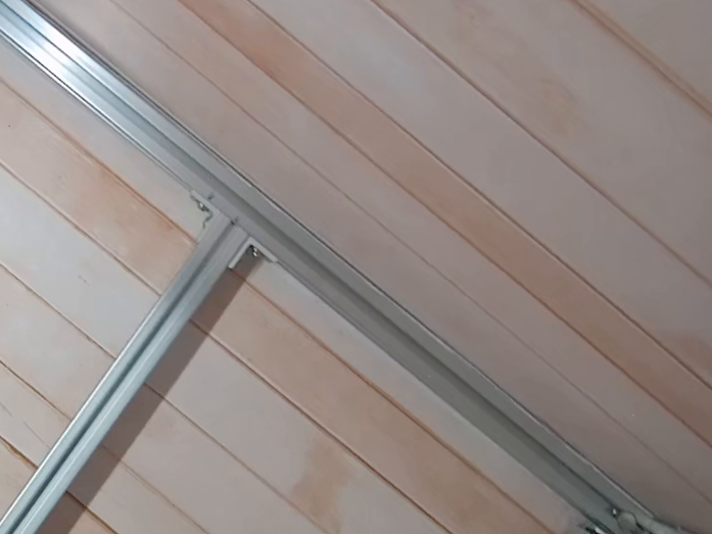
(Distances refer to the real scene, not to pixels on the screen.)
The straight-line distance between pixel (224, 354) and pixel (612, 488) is 327 millimeters.
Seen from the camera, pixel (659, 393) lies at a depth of 413 millimeters.
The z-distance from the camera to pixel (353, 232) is 516 millimeters.
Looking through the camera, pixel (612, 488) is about 623 millimeters away.
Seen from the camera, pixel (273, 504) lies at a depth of 596 millimeters.
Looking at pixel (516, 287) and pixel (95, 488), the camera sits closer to pixel (516, 287).
